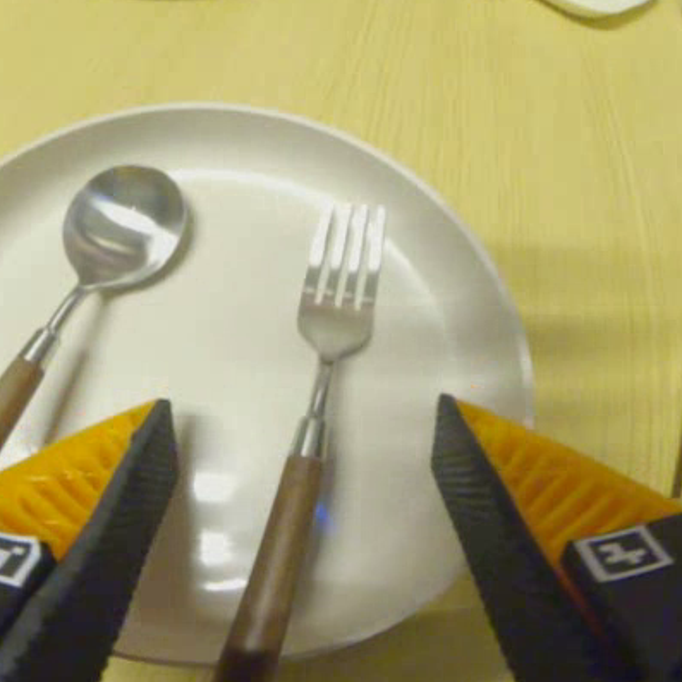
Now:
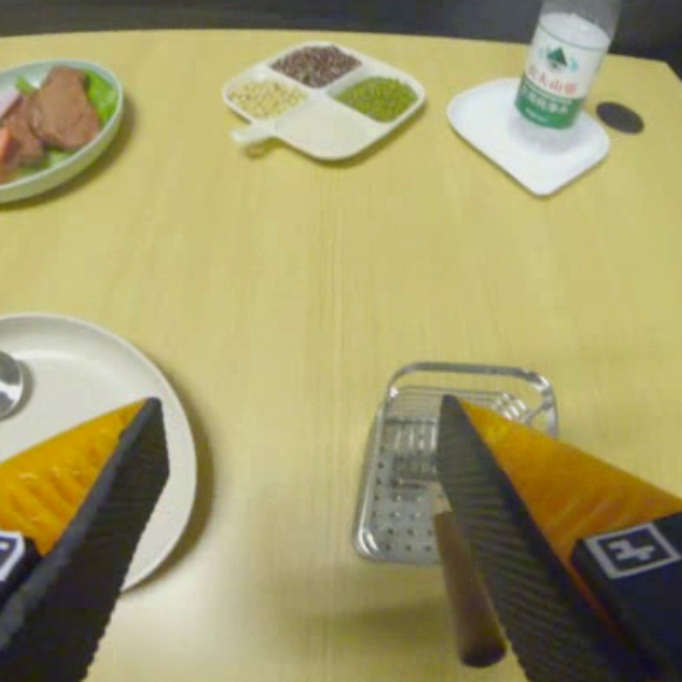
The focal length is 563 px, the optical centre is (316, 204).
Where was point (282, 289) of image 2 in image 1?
[553, 140]
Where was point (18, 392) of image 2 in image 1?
[170, 239]
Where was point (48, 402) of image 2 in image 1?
[220, 252]
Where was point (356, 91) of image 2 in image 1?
out of view
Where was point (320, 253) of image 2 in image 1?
[589, 109]
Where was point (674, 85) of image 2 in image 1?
out of view
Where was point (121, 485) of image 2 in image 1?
on the gripper
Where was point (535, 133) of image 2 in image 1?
out of view
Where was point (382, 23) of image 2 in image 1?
out of view
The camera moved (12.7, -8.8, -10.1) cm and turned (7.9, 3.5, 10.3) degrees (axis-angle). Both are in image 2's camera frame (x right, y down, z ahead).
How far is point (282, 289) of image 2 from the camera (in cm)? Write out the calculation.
Same point in image 1: (553, 140)
Lens distortion: too large to triangulate
Estimated depth ≈ 39.1 cm
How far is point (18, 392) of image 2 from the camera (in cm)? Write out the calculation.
Same point in image 1: (170, 239)
Lens distortion: too large to triangulate
Estimated depth ≈ 30.7 cm
